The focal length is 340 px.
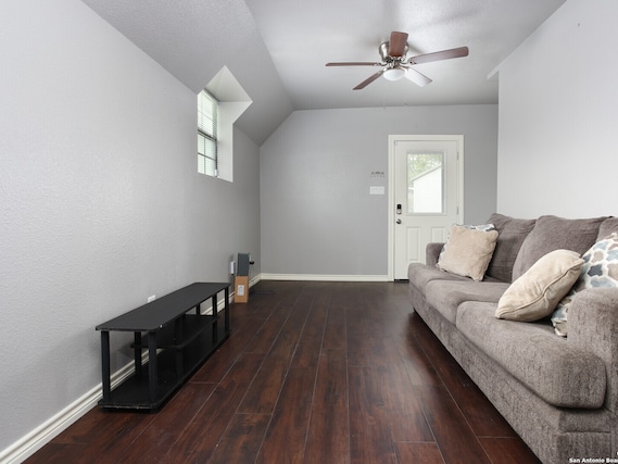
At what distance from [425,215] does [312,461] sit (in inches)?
166

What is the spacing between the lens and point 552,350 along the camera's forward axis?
1189 mm

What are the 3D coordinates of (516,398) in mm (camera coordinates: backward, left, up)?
(-1362, -840, -673)

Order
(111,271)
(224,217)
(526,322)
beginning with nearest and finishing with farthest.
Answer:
1. (526,322)
2. (111,271)
3. (224,217)

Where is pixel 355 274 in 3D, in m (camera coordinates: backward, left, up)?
(-5.09, -0.70, -0.64)

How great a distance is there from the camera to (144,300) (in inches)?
86.7

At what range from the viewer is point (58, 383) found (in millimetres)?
1524

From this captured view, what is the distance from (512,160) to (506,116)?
48 cm

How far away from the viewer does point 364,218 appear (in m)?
5.06

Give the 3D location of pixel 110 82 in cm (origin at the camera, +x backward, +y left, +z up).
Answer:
(-187, 108, 81)

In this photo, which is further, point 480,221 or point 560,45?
point 480,221

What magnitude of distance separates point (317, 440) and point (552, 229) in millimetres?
1900

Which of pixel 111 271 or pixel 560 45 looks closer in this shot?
pixel 111 271

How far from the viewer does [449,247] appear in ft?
10.2

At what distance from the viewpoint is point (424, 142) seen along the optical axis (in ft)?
16.3

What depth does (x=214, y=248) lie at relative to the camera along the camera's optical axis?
3.41m

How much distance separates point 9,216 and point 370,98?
13.7 ft

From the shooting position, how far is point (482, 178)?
16.1 ft

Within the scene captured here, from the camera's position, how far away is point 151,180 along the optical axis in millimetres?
2289

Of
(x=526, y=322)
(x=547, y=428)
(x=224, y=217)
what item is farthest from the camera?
(x=224, y=217)

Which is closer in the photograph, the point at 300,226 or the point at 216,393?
the point at 216,393

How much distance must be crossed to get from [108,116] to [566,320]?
8.00 ft

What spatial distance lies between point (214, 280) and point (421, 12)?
2953 millimetres
